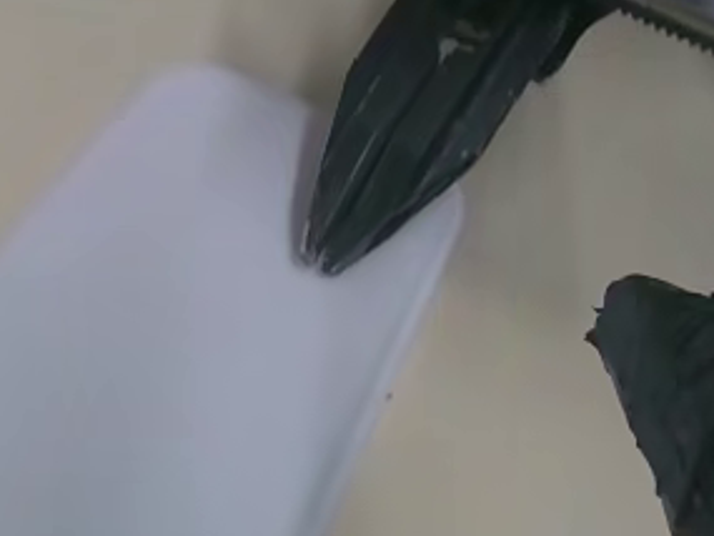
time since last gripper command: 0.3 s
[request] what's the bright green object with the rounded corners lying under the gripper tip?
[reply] the object with rounded corners under the gripper tip is white, not bright green.
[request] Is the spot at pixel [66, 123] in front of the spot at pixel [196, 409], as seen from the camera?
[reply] no
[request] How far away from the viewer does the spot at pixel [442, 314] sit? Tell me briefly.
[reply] 0.237 m or so.
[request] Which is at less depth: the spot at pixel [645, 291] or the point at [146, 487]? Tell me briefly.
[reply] I'd say the spot at pixel [645, 291].
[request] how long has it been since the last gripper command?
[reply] 0.3 s
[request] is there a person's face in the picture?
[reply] no, there's no face in view.
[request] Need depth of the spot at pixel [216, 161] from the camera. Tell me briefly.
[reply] Maybe 0.250 m.
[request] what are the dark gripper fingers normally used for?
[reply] they're used for grasping and holding things.
